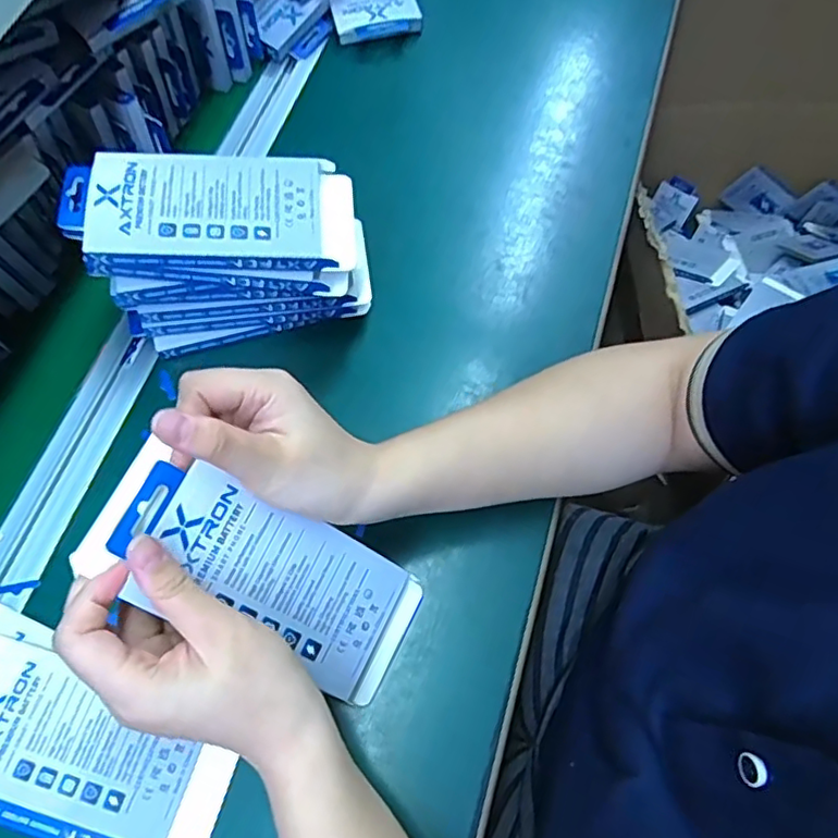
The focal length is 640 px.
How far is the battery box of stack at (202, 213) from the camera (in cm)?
39.4
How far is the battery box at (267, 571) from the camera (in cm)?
33.4
